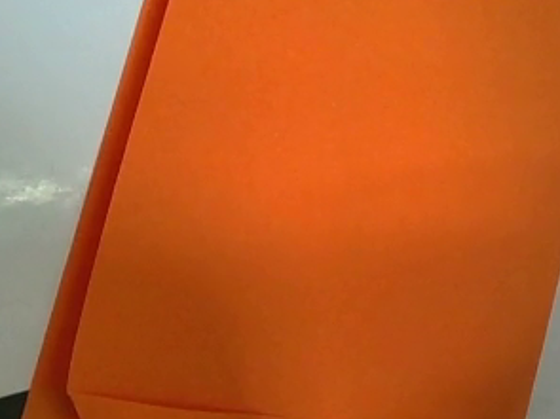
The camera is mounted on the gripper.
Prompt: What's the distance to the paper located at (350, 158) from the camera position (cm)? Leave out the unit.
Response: 10.4

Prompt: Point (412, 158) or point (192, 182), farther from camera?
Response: point (412, 158)

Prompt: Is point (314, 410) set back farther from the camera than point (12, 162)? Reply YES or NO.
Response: YES

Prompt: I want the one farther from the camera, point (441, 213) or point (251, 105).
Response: point (441, 213)

